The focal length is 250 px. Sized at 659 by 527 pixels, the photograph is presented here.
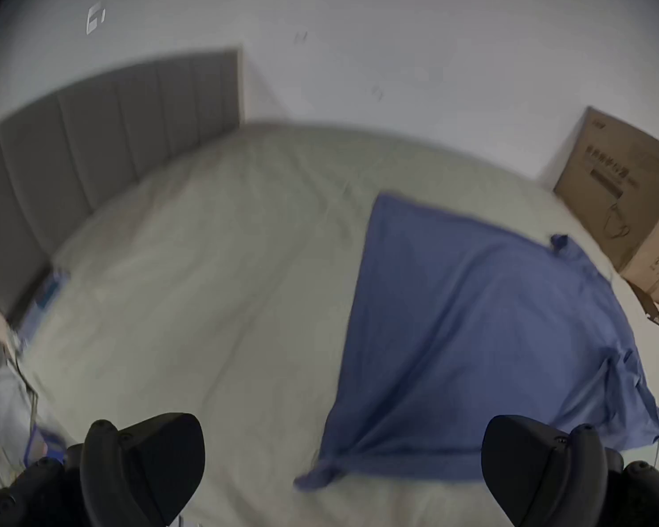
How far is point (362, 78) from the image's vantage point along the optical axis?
33.51 inches

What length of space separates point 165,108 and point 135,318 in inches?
26.27

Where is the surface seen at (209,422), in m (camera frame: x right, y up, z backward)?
(-0.109, -0.137, -0.177)

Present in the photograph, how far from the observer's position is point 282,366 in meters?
0.226

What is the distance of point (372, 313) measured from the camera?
0.277 metres

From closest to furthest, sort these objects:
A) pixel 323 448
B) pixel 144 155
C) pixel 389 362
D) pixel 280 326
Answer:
pixel 323 448, pixel 389 362, pixel 280 326, pixel 144 155

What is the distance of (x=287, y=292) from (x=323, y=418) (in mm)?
151

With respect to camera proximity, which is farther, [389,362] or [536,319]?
[536,319]

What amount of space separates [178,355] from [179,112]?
775mm

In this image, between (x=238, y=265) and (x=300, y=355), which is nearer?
(x=300, y=355)

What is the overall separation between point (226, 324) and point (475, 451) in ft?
0.933

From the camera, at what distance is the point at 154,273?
1.007 ft

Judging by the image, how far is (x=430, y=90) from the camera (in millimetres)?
817

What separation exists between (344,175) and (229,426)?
52.4 centimetres

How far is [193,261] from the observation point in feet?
1.070

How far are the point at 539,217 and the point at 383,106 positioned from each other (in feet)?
2.381

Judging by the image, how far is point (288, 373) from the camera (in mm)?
221

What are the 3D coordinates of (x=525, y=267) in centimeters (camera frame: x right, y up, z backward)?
(35.8, 0.3, -37.2)

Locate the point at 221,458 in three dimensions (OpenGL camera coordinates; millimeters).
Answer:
(-94, -158, -156)

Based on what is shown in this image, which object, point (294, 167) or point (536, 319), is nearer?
point (536, 319)

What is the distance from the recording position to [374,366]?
8.98 inches

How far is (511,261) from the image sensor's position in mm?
379

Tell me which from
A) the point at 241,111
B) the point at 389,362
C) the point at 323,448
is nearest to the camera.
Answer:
the point at 323,448
